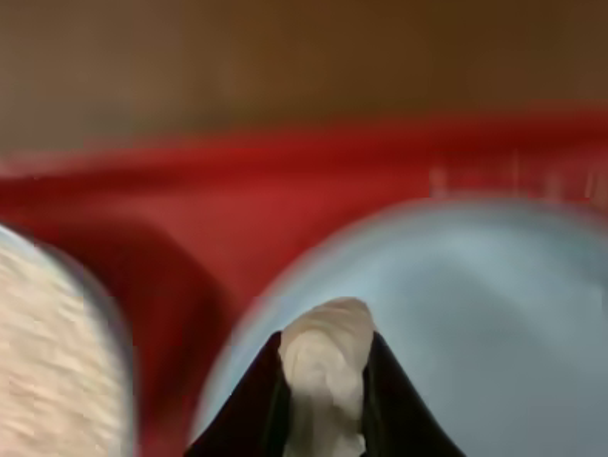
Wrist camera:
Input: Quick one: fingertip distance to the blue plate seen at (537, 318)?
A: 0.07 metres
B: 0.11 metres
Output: B: 0.11 metres
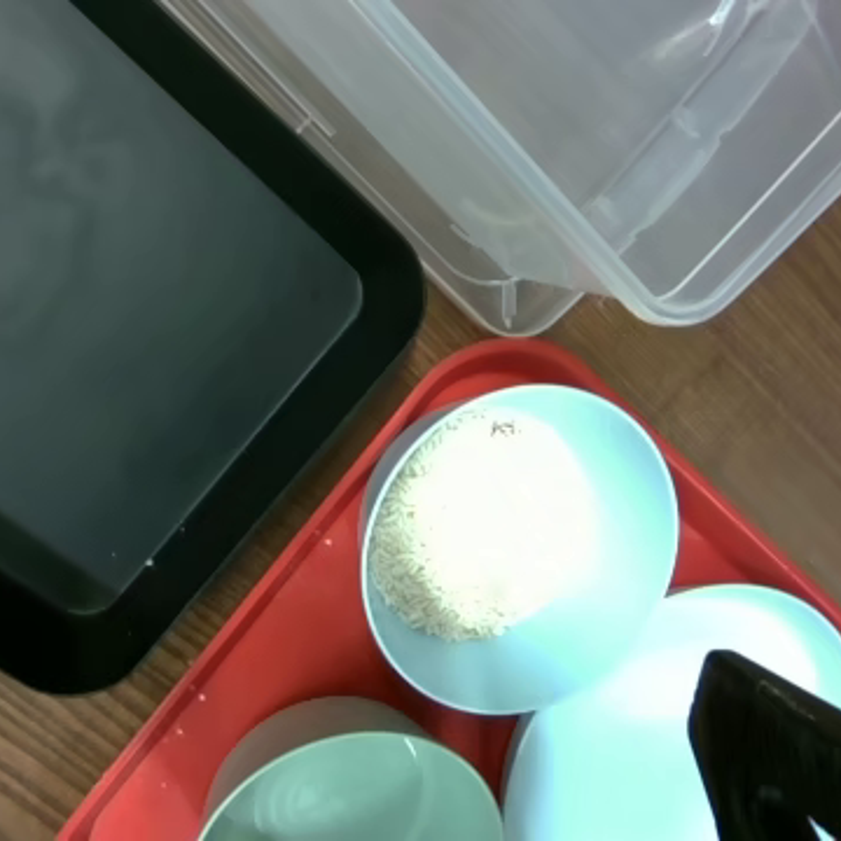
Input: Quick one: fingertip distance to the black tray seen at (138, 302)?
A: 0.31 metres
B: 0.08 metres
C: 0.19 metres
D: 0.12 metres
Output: C: 0.19 metres
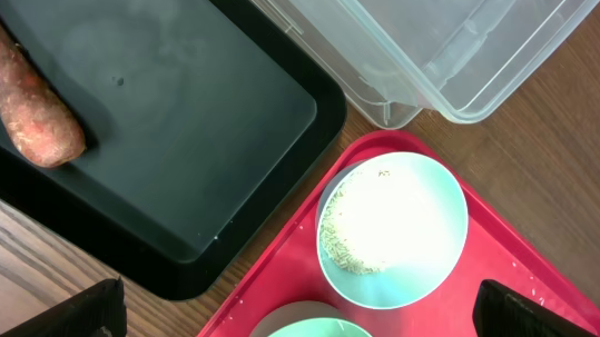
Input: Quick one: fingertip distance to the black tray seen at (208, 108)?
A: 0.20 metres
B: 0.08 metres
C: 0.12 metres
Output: A: 0.20 metres
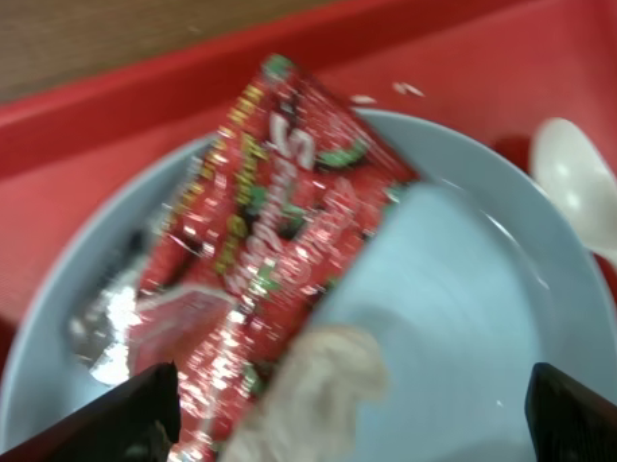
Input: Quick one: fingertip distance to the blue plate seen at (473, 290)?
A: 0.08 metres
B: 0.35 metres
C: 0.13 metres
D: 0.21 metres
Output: A: 0.08 metres
